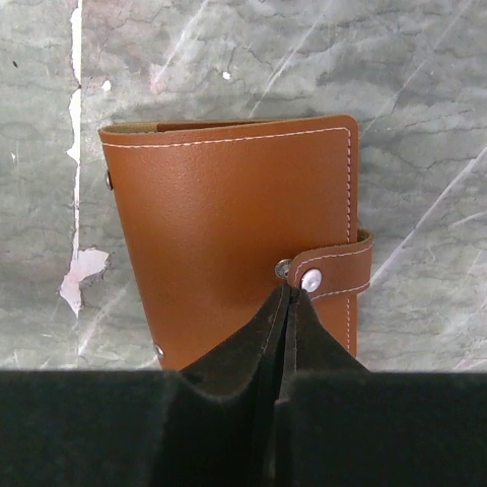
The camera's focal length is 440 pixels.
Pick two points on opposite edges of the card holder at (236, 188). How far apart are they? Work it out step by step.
Real span ~ 7.9 cm
Opposite edges: (127, 247), (361, 229)
Span in pixels = sqrt((361 - 127)**2 + (247 - 229)**2) = 235 px
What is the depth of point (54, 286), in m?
0.17
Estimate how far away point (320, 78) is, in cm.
14.1
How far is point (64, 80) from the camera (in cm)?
13.2
